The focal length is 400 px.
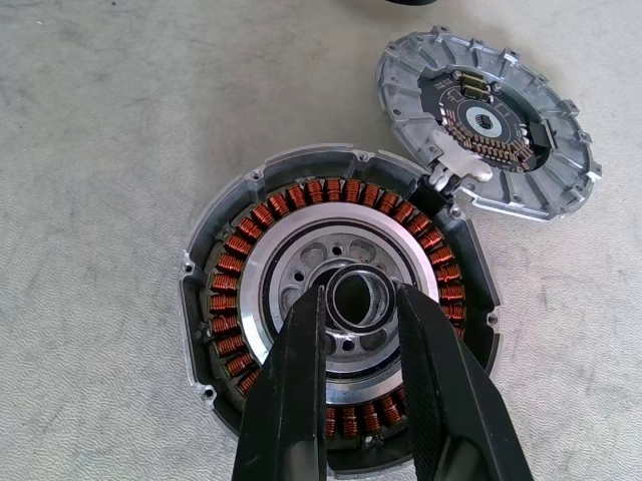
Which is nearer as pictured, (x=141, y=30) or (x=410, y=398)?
(x=410, y=398)

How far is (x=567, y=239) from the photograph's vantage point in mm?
152

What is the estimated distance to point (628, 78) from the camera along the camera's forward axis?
0.595 ft

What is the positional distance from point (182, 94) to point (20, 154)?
59mm

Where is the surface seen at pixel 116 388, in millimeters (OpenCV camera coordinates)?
(-60, 46, 119)

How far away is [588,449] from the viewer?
13.0 cm

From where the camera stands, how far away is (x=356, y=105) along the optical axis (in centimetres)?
16.0

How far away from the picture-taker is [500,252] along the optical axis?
14.7 cm

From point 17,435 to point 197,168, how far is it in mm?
97

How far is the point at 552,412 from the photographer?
132 millimetres

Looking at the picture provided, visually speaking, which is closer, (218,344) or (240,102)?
(218,344)

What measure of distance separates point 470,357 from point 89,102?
152mm

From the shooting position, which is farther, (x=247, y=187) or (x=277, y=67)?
(x=277, y=67)

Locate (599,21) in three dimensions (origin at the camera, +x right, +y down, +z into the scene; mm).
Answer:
(139, -105, 190)

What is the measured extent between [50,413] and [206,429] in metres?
0.045

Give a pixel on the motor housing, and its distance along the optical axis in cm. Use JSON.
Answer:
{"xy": [216, 301], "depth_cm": 10.8}

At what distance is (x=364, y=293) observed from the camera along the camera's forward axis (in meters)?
0.105

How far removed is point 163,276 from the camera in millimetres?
130
